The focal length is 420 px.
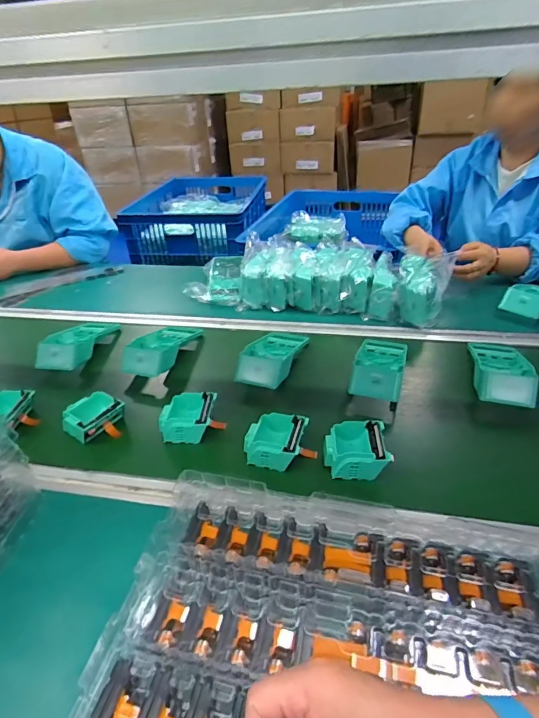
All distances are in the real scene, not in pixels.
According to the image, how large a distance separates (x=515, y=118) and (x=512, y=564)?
117.6cm

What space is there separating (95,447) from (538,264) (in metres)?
1.108

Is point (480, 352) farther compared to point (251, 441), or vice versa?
point (480, 352)

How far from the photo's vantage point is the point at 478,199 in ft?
4.140

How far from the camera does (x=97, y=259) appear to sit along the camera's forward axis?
4.278 ft

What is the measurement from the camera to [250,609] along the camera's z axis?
1.249ft

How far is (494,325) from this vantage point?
1.012m

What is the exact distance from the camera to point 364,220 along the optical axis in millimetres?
1917

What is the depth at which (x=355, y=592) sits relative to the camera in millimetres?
381

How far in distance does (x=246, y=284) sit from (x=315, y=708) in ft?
2.761

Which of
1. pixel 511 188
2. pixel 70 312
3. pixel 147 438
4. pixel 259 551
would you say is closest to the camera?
pixel 259 551

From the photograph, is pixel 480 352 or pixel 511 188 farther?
pixel 511 188

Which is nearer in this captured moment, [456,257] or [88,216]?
[456,257]

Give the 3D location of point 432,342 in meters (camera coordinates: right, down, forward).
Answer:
(0.351, -0.036, 0.904)

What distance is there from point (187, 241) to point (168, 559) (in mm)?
1475

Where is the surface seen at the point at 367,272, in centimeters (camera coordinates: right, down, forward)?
(21.8, -19.3, 93.5)

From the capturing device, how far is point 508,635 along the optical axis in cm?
34.6

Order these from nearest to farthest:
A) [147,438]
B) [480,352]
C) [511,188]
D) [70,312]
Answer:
1. [147,438]
2. [480,352]
3. [70,312]
4. [511,188]

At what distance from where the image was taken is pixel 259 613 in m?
0.378

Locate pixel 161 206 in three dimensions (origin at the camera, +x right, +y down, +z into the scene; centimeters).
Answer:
(-52.3, -74.0, 204.0)

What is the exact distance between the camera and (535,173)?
1.151m

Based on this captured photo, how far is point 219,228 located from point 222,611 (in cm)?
148.8

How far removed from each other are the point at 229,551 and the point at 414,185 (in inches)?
50.01
